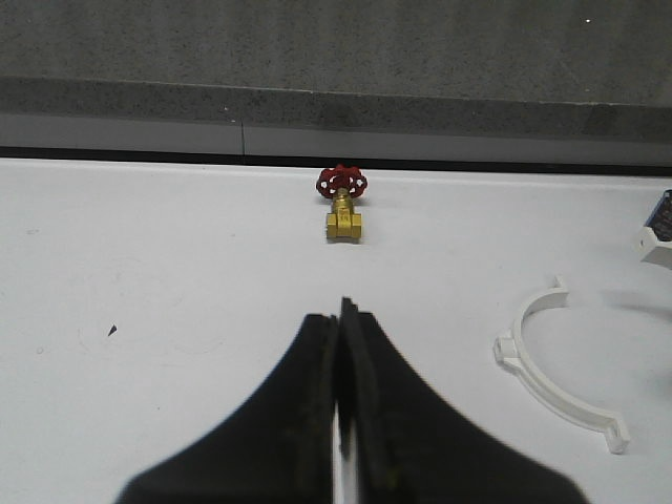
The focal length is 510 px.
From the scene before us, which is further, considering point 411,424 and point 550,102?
point 550,102

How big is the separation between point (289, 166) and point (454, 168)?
0.634ft

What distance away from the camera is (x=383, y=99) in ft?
1.739

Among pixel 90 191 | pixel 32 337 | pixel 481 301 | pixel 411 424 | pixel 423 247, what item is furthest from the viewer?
pixel 90 191

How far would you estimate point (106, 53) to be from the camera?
0.558 meters

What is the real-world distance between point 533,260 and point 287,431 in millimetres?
469

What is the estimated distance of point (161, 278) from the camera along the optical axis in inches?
17.84

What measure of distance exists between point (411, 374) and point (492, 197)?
0.505m

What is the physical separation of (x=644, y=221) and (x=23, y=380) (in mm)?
590

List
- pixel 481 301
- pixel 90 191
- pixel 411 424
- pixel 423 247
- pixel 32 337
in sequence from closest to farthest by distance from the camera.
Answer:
pixel 411 424 < pixel 32 337 < pixel 481 301 < pixel 423 247 < pixel 90 191

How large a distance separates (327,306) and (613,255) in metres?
0.289

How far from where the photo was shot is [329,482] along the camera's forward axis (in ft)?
0.214

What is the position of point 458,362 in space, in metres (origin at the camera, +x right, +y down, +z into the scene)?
(0.095, 0.105, 0.406)

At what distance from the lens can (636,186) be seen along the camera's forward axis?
598 millimetres

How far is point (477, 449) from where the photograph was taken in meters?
0.066

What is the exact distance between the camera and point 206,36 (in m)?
0.601

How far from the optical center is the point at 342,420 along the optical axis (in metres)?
0.109

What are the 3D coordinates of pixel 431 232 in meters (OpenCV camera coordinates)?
(0.095, 0.004, 0.519)

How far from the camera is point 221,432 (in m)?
0.070

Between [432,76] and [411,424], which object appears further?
[432,76]

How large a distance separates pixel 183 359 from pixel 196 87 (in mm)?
272

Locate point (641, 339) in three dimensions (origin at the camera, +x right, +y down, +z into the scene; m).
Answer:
(0.253, 0.092, 0.432)
